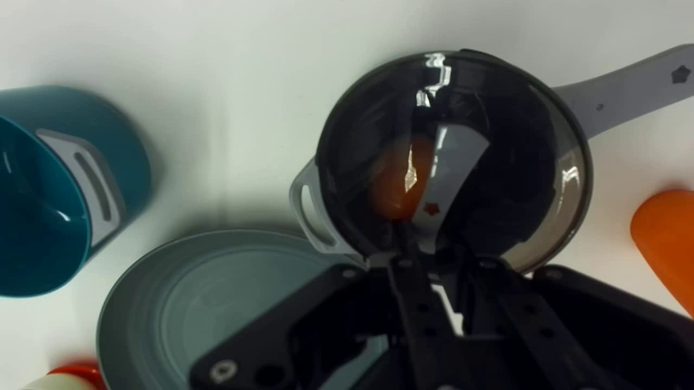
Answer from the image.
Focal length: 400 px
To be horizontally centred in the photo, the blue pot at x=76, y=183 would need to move right.
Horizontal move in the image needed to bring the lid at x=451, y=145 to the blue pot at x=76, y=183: left.
